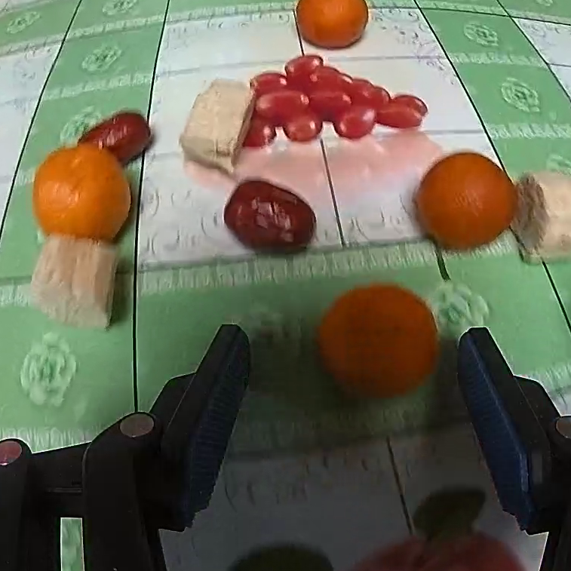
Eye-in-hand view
Horizontal move in the image needed to bring the brown fruit at (267, 216) to the orange at (376, 335): right.
Considering only the image's vertical axis, the way the brown fruit at (267, 216) lies from the orange at (376, 335) is up.
